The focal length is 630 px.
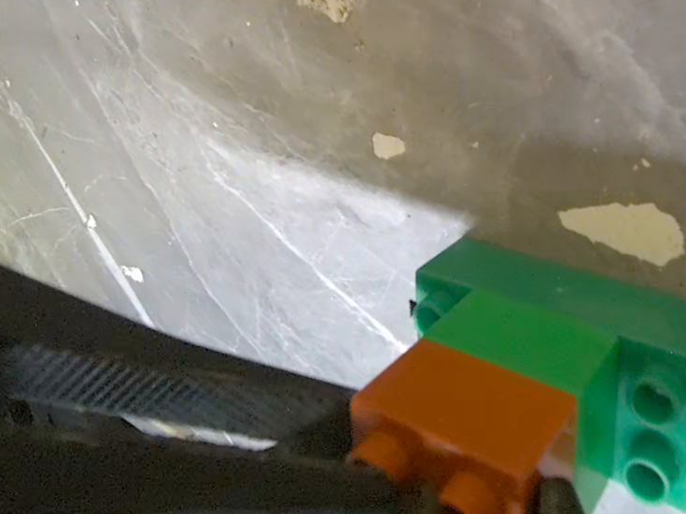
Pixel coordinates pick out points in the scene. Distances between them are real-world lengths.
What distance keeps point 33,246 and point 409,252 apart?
0.595ft

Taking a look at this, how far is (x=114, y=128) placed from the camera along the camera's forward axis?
206mm

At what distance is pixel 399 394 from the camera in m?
0.105

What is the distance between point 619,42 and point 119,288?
192mm

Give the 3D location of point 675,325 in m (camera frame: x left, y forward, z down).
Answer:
(-0.058, 0.103, 0.011)

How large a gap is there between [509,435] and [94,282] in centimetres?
19.2

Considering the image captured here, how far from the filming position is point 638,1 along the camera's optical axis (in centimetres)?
9.1

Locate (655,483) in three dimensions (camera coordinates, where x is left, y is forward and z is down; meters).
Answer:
(-0.057, 0.111, 0.038)

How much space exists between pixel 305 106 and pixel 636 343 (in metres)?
0.088

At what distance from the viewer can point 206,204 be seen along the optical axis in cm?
19.0

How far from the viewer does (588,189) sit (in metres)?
0.110

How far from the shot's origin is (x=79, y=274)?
0.841 ft

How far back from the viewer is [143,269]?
22.5cm

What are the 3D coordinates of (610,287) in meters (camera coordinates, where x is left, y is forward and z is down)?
(-0.051, 0.113, 0.005)

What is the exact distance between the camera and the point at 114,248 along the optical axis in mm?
233

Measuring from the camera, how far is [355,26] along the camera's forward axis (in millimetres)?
132

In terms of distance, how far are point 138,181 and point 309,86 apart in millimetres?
82

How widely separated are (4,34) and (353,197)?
147mm
